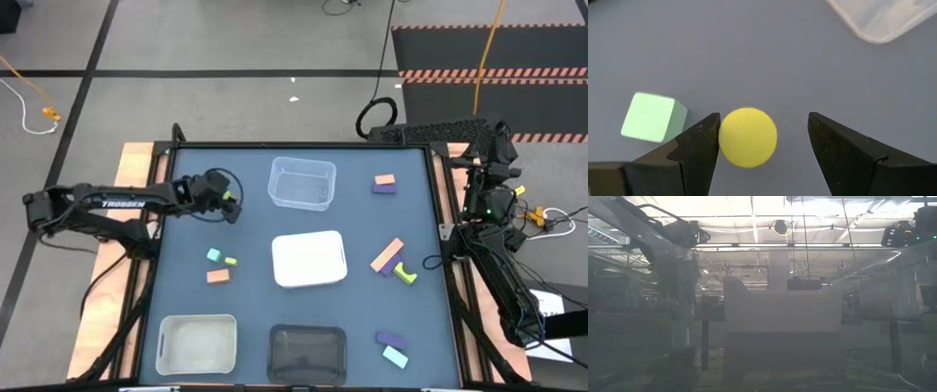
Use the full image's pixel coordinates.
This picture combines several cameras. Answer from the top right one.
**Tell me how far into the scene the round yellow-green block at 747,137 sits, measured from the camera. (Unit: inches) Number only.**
3.5

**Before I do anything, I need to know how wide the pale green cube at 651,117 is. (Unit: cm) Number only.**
3.8

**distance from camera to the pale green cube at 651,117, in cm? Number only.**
13.0

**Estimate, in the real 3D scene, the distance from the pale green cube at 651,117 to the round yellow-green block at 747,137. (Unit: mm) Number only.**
76

